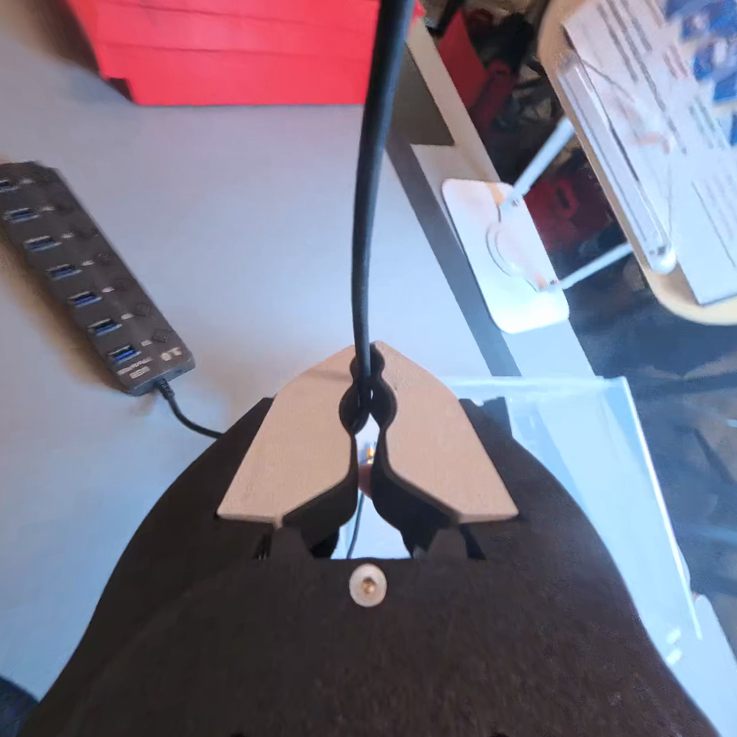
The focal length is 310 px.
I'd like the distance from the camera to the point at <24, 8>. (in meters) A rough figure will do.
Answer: 0.25 m.
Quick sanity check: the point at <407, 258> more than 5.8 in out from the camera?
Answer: Yes.
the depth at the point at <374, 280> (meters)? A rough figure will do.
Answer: 0.33 m.
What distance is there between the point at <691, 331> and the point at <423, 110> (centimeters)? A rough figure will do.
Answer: 187 cm.
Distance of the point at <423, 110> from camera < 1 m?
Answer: Yes.
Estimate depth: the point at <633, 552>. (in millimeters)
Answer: 286 mm.
